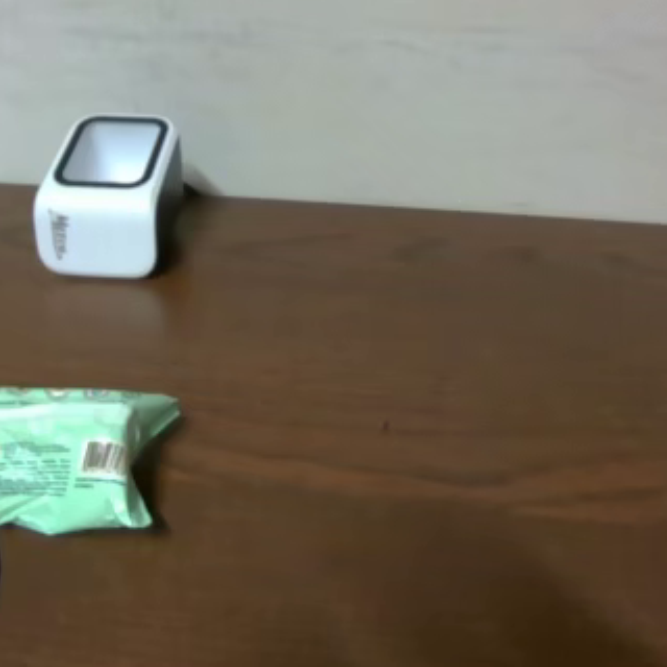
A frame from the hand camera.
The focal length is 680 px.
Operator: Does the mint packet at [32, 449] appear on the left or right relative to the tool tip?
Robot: left
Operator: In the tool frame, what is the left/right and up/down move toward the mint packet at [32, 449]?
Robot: left by 13.0cm / down by 11.3cm
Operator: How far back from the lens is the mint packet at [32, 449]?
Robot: 30.0cm
